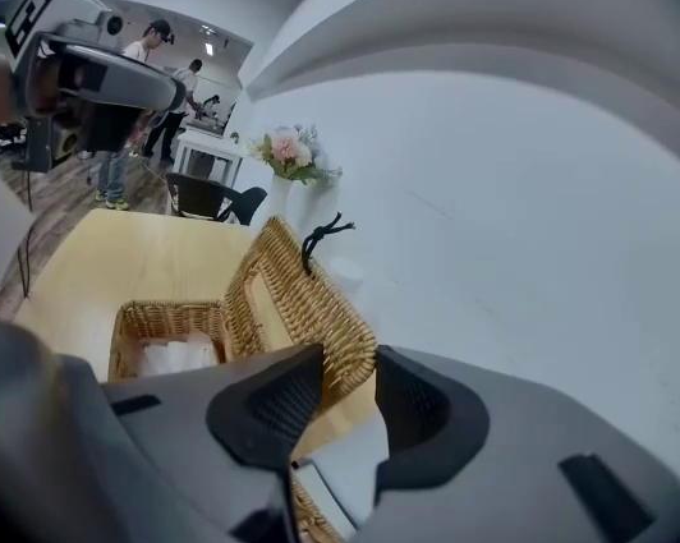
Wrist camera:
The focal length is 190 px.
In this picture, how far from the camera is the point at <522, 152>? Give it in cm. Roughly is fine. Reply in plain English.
Depth: 18cm.
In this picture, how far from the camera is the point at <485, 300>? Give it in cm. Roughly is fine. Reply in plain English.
Depth: 23cm.
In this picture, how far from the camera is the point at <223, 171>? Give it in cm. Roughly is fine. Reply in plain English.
Depth: 207cm.
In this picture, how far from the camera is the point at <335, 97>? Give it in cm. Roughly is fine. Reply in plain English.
Depth: 52cm.
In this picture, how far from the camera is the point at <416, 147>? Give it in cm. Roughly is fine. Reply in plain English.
Depth: 31cm.
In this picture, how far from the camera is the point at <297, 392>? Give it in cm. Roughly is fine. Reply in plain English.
Depth: 9cm.
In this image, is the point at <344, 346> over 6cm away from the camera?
Yes.
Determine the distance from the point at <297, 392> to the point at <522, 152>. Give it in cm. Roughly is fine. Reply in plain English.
About 38cm, straight-line.
